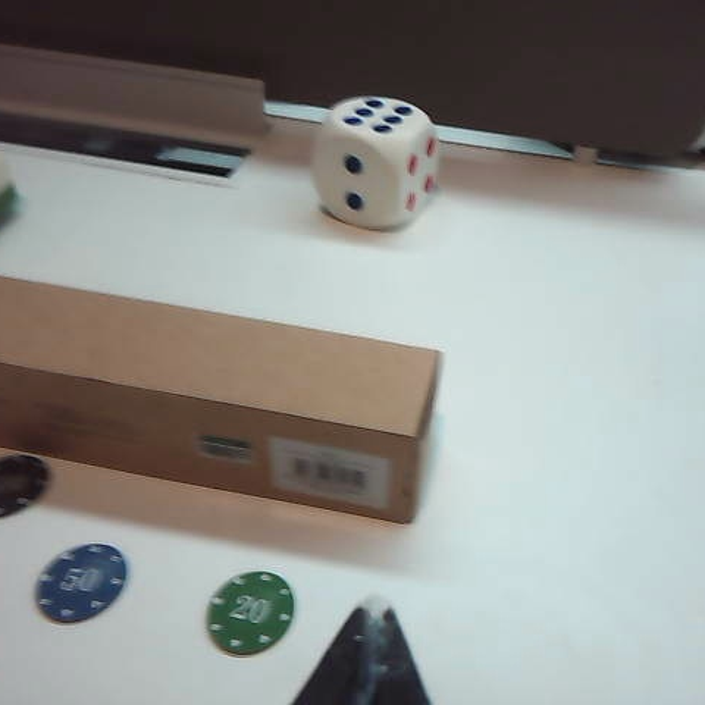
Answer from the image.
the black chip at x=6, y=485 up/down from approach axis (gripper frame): down by 6 in
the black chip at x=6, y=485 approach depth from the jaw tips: 8 in
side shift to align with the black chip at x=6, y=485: left by 8 in
